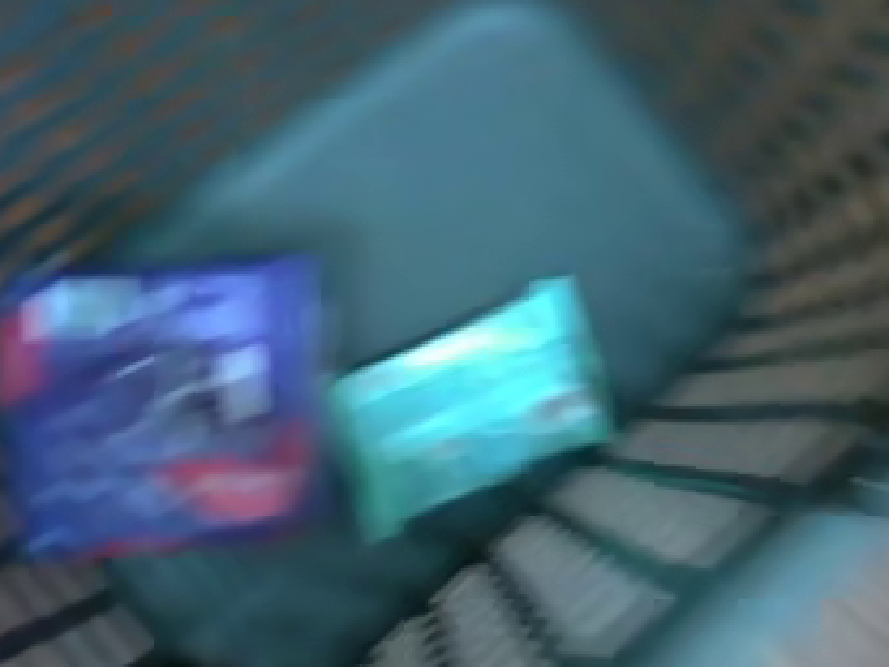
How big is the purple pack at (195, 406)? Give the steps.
Actual span: about 12.9 cm
Endpoints: (1, 419), (321, 398)
Span in pixels = sqrt((321 - 1)^2 + (419 - 398)^2) = 321 px
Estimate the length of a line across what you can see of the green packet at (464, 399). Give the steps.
Actual span: about 7.7 cm
Endpoints: (437, 339), (502, 481)
Span in pixels = sqrt((502 - 437)^2 + (481 - 339)^2) = 156 px
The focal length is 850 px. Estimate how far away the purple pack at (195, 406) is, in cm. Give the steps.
Distance from the camera = focal length * actual span / span in pixels = 850 * 12.9 / 321 = 34.2 cm
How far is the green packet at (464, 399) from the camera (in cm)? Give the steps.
Distance from the camera = focal length * actual span / span in pixels = 850 * 7.7 / 156 = 42.0 cm
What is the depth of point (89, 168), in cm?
35.2
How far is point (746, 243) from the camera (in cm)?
44.7
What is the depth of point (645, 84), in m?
0.44
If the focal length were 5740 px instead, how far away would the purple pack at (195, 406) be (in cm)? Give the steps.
Distance from the camera = focal length * actual span / span in pixels = 5740 * 12.9 / 321 = 230.7 cm
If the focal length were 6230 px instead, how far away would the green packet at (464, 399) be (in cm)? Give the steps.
Distance from the camera = focal length * actual span / span in pixels = 6230 * 7.7 / 156 = 307.5 cm
